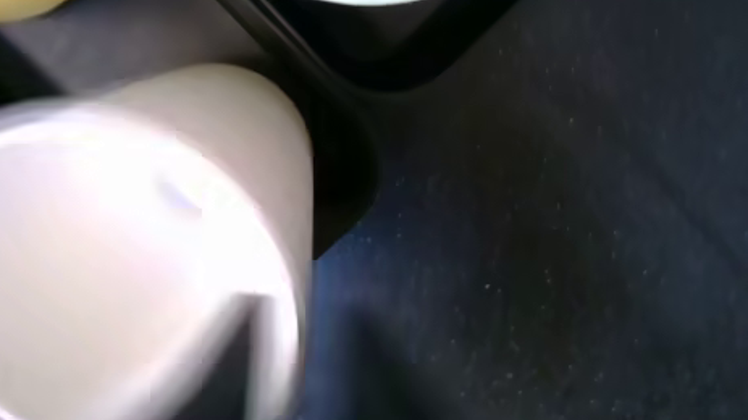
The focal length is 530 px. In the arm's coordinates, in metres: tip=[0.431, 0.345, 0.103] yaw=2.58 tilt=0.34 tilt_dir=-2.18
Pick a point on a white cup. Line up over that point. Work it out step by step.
White cup: pixel (109, 210)
Where the gripper would land: (304, 304)
Error right in the picture ≈ -0.049 m
Error up in the picture ≈ 0.007 m
Picture right, in the arm's axes = (cos(yaw), sin(yaw)) = (cos(2.58), sin(2.58)) = (-0.846, 0.533)
Picture up, in the arm's axes = (-sin(yaw), cos(yaw)) = (-0.533, -0.846)
Move = error right × picture right + error up × picture up = -0.049 × (-0.846, 0.533) + 0.007 × (-0.533, -0.846) = (0.038, -0.032) m
Target = tip + move = (0.431, 0.345) + (0.038, -0.032) = (0.469, 0.313) m
Length of the move = √(0.038² + (-0.032)²) = 0.050 m
Lined up to begin with (within 0.02 m)? 0.050 ≥ 0.02, so no
